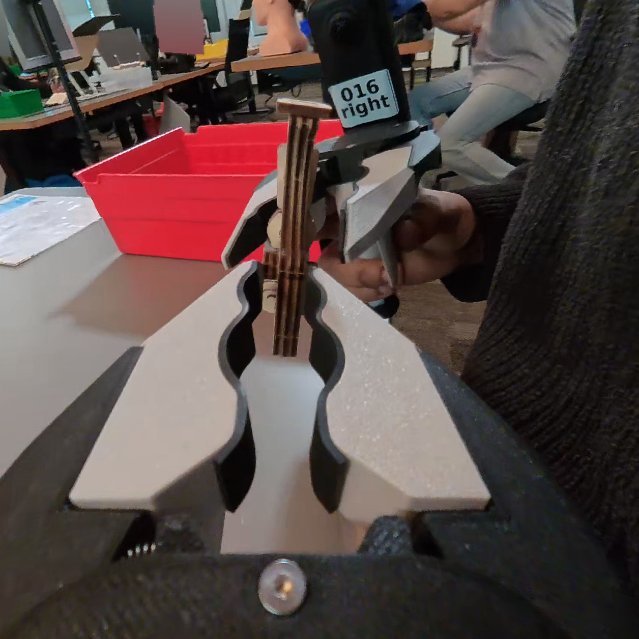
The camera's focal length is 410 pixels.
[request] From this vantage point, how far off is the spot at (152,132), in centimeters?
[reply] 356.1 centimeters
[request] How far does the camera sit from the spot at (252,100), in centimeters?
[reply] 383.0 centimeters
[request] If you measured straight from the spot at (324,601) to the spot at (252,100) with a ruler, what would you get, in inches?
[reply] 173.1 inches
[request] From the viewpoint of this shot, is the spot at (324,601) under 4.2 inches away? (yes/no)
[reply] Yes
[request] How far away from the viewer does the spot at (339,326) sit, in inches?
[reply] 4.1 inches
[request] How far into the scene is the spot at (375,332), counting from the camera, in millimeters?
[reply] 102 millimeters
